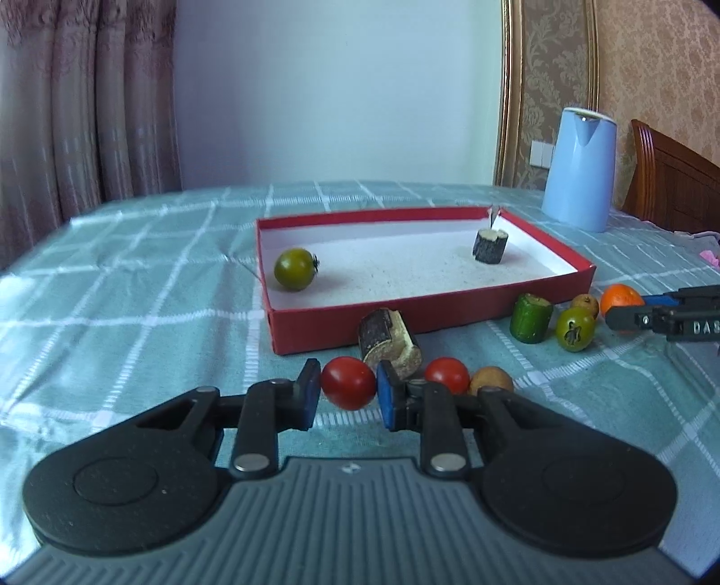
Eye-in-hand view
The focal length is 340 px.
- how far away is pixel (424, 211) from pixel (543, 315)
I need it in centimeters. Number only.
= 21.8
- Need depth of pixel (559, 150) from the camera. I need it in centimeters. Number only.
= 52.1
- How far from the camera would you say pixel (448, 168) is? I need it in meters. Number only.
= 1.133
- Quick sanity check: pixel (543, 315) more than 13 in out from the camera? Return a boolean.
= False
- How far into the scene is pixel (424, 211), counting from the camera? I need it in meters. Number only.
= 0.398
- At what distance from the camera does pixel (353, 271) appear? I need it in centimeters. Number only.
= 31.1
